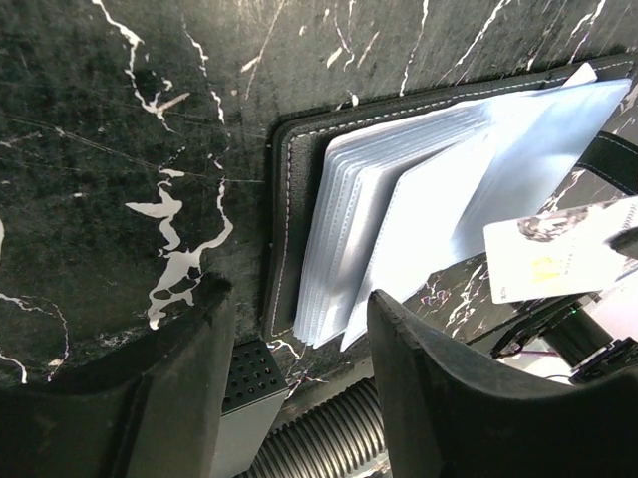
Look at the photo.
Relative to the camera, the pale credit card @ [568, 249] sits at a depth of 17.6 centimeters.
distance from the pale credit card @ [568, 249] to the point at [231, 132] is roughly 14.5 centimeters
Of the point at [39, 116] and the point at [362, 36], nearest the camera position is the point at [39, 116].
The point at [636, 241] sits 16.2 centimeters from the camera.
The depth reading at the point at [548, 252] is 17.8 centimeters.
